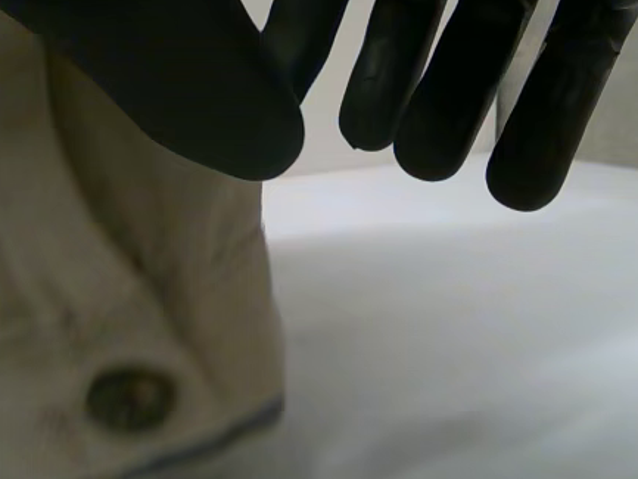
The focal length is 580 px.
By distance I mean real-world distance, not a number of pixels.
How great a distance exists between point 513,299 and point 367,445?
0.514 ft

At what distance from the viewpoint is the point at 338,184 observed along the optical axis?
2.165 ft

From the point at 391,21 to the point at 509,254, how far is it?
316 millimetres

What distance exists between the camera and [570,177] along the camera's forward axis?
628mm

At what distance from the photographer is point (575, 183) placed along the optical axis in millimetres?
604

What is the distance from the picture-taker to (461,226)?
48.6 cm

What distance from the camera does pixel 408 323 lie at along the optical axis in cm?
33.0

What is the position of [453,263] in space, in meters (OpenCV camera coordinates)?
(0.096, 0.016, 0.411)

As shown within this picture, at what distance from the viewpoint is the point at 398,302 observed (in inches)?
13.99

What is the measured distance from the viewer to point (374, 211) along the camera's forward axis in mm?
544

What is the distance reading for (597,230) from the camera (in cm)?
45.3

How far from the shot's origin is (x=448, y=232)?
0.47 meters

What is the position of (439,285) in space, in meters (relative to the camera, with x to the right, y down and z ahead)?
(0.079, 0.029, 0.377)

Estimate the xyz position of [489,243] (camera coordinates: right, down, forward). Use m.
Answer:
(0.132, 0.003, 0.442)

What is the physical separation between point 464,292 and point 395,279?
4.9cm
